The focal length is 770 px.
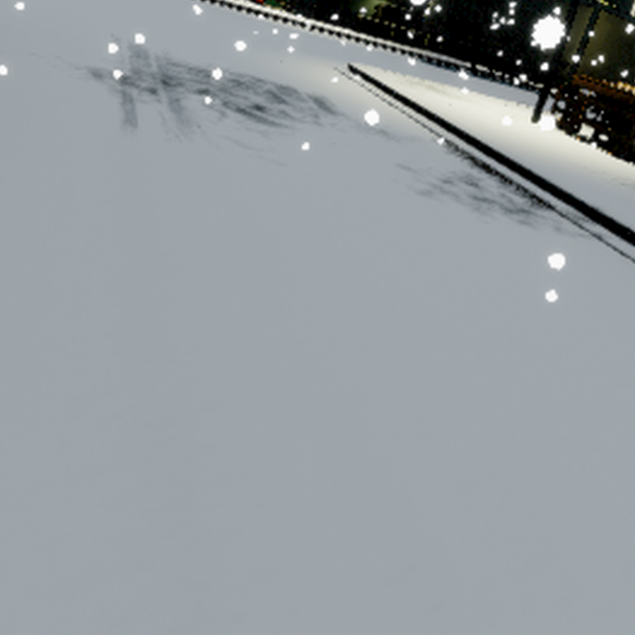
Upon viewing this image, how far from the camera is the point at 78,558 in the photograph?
10.4 ft

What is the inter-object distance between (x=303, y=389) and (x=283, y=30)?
30792 millimetres

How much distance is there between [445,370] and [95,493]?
275 cm

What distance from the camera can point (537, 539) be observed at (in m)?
3.92

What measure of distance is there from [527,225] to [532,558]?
7228mm

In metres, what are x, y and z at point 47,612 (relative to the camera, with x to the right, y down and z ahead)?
(-0.93, 1.01, 2.90)

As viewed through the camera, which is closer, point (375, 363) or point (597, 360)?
point (375, 363)

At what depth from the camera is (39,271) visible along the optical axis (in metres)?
5.34

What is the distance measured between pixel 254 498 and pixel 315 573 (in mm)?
498

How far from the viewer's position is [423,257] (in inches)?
307

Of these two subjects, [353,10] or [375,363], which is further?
[353,10]

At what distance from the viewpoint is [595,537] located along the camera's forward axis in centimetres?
406

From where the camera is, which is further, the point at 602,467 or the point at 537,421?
the point at 537,421

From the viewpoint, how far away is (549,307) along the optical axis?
7.32 meters

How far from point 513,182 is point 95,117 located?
690 centimetres

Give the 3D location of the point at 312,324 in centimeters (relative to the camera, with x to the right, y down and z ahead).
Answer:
(-1, 3, 564)

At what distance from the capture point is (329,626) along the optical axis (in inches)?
123

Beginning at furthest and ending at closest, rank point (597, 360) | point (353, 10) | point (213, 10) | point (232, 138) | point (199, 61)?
1. point (353, 10)
2. point (213, 10)
3. point (199, 61)
4. point (232, 138)
5. point (597, 360)

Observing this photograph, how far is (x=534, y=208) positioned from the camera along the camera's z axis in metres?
11.5

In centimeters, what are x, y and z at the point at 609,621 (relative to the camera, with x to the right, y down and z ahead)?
(132, 134, 349)

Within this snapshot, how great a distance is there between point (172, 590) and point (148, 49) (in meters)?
15.4

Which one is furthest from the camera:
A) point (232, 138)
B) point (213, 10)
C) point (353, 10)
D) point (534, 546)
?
point (353, 10)

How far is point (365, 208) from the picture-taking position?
8.95 metres
